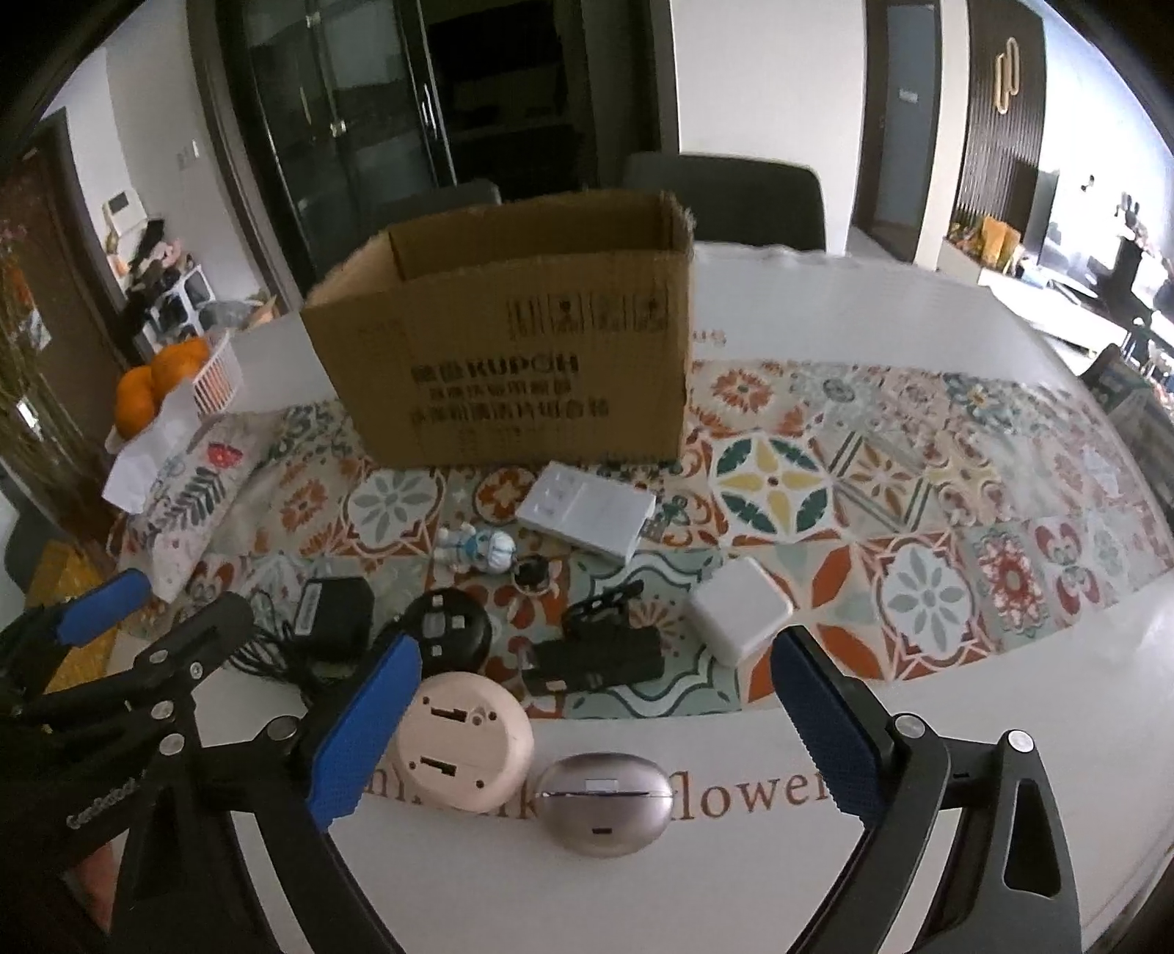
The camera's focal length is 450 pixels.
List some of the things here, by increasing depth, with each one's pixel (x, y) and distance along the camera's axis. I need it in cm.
1. beige round plastic device: [463, 742], 17.9 cm
2. white rounded square box: [737, 612], 21.2 cm
3. black round plastic device: [452, 630], 22.2 cm
4. cardboard box: [545, 329], 22.4 cm
5. black power adapter: [332, 621], 22.7 cm
6. blue white toy figurine: [464, 549], 25.9 cm
7. white rectangular box: [593, 512], 27.2 cm
8. white plastic basket: [219, 381], 42.5 cm
9. black chair: [480, 191], 55.6 cm
10. black chair: [753, 202], 63.0 cm

